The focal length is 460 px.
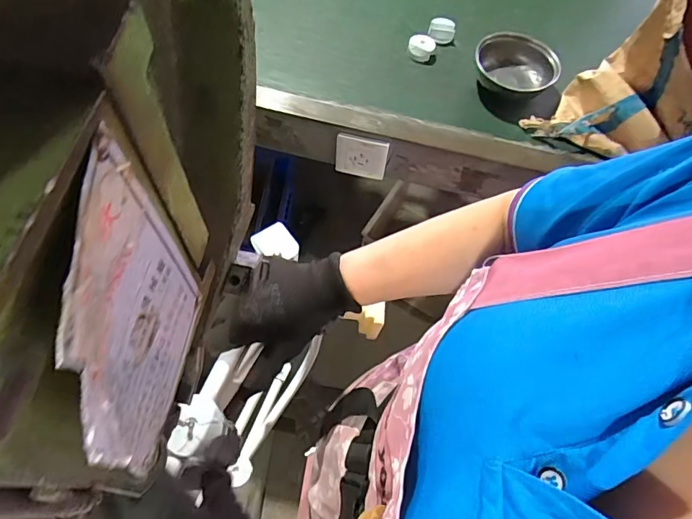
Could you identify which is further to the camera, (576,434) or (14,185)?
(576,434)

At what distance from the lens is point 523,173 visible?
747 mm

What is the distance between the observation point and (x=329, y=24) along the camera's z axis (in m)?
0.897

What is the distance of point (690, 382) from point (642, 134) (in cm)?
69.0

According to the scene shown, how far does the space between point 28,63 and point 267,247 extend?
1.169 feet

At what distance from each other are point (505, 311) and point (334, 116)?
23.23 inches

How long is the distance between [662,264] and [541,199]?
0.171m

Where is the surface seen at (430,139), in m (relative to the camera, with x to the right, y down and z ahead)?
(0.138, -0.197, 0.756)

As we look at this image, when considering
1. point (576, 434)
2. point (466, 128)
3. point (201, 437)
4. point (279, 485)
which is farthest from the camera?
point (279, 485)

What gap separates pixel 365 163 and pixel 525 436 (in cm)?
65.7

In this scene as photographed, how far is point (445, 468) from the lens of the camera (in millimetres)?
214

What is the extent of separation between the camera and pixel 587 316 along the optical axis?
21.5 centimetres

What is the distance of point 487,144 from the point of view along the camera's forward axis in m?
0.758

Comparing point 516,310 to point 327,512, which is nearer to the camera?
point 516,310

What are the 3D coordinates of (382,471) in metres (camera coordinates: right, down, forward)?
(0.024, 0.142, 0.308)

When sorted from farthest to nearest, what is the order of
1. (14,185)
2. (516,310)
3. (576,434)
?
(516,310) > (576,434) > (14,185)

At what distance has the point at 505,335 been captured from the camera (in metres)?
0.234

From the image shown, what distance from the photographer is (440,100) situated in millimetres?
809

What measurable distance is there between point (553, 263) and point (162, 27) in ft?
0.699

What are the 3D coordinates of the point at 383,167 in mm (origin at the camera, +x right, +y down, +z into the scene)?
(66, -162, 809)

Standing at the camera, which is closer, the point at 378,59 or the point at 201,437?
the point at 201,437

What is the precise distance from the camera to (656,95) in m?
0.717

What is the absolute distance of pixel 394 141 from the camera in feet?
2.484
